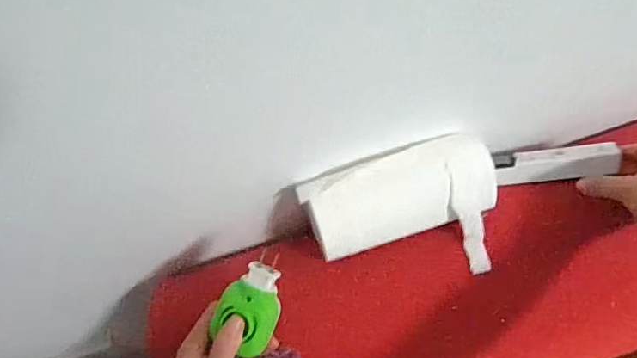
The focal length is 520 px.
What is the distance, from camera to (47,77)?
58.2 cm

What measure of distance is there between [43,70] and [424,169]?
43.1cm

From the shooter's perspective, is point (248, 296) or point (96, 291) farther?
point (96, 291)

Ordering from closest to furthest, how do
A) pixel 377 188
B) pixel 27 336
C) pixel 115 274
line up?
pixel 377 188
pixel 27 336
pixel 115 274

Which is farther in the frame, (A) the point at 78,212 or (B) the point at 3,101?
(A) the point at 78,212

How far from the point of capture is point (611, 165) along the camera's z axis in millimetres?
483

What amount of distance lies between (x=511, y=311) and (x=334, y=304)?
24.0cm

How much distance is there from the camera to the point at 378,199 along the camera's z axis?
467mm

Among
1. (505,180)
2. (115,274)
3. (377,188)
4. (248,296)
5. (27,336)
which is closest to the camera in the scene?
(248,296)

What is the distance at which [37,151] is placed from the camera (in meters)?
0.59

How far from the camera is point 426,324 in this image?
730 millimetres

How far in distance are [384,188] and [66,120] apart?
39.5 cm

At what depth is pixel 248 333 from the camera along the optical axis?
40.7 centimetres

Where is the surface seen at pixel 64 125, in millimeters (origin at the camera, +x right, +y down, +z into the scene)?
(-302, -64, 613)

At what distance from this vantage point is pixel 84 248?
676 millimetres

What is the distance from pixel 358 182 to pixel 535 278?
1.179ft

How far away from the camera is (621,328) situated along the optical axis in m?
0.66

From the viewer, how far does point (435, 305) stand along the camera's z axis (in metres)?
0.73

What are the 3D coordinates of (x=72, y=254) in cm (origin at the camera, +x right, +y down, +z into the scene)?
(-31.9, 9.7, 66.6)

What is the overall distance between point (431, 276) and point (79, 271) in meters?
0.48

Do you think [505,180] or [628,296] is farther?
[628,296]

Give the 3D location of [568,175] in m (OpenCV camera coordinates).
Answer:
(0.239, -0.004, 0.503)

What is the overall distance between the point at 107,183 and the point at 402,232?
405 mm
